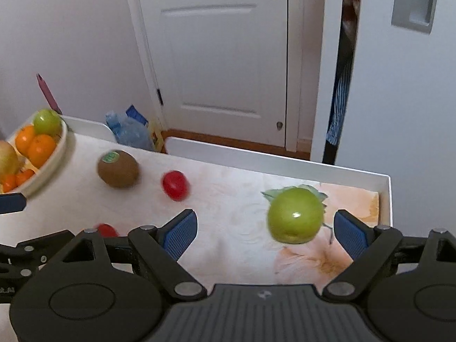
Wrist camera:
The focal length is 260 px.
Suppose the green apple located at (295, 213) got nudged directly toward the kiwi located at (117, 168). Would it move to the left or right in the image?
left
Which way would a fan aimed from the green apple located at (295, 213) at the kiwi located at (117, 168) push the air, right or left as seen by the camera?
left
